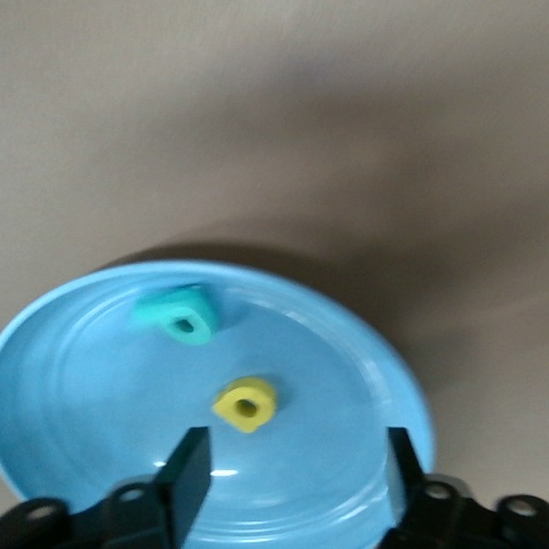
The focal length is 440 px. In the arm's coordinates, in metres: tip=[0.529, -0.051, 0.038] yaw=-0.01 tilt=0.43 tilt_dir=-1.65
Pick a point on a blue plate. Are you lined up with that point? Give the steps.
Blue plate: pixel (92, 394)
Where the gripper would land: (304, 380)
Error right in the picture ≈ -0.097 m
Error up in the picture ≈ -0.007 m
Picture right, in the arm's axes = (cos(yaw), sin(yaw)) = (cos(-0.01), sin(-0.01)) = (1.000, -0.010)
Picture up, in the arm's axes = (-sin(yaw), cos(yaw)) = (0.010, 1.000)
Move = error right · picture right + error up · picture up = -0.097 · (1.000, -0.010) + (-0.007) · (0.010, 1.000) = (-0.097, -0.006) m
New position = tip + move = (0.529, -0.051) + (-0.097, -0.006) = (0.432, -0.057) m
Length of the move = √((-0.097)² + (-0.006)²) = 0.097 m
Lined up (within 0.02 m)? 0.097 ≥ 0.02, so no
